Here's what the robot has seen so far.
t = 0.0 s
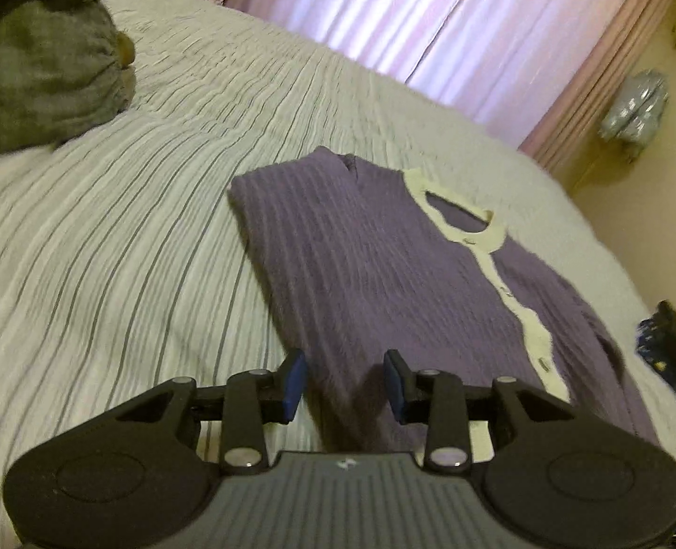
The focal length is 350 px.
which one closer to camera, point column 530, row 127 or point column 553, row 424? point column 553, row 424
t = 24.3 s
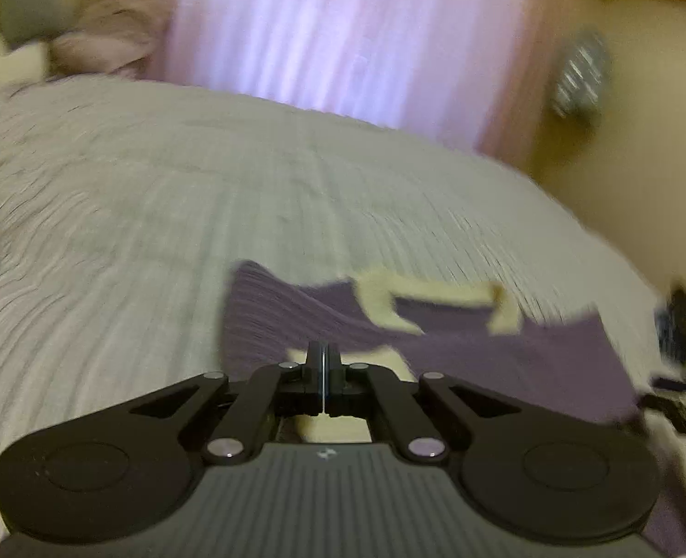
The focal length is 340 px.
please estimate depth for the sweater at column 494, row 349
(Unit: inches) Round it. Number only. 11
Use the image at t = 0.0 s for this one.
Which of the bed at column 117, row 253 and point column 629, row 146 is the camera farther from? point column 629, row 146
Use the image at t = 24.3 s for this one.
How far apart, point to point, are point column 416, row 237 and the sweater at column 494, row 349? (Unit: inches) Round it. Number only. 8
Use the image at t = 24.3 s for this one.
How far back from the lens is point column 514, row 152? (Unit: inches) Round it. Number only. 69
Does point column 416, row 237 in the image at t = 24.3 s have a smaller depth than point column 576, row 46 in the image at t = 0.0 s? Yes
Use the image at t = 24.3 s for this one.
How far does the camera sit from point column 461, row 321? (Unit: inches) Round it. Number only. 13
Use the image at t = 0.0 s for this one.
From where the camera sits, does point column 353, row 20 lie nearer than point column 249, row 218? No
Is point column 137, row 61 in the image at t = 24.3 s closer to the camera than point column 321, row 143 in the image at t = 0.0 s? No
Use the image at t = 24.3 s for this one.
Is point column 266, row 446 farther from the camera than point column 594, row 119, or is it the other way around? point column 594, row 119
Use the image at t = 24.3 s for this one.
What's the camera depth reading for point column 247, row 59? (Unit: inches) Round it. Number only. 51
